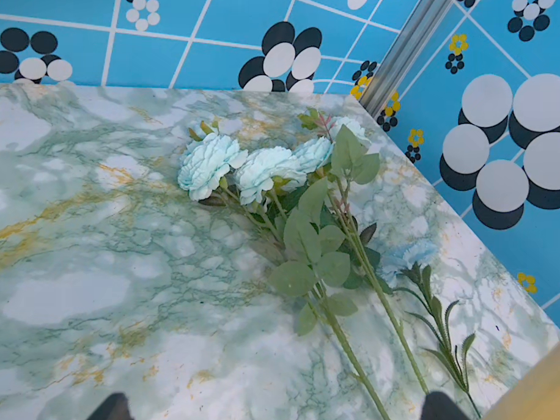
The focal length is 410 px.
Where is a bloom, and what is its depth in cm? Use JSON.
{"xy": [214, 154], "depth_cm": 41.2}
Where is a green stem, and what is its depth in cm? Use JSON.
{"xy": [329, 317], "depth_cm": 38.1}
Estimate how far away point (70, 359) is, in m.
0.28
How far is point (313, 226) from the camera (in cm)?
42.6
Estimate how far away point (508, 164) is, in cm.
64.7
